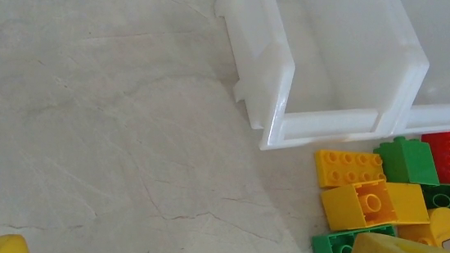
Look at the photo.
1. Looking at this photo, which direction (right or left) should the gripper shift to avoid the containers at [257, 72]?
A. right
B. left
B.
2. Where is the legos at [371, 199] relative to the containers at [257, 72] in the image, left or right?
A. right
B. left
A.
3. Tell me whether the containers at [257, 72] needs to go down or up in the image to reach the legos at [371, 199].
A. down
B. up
A.
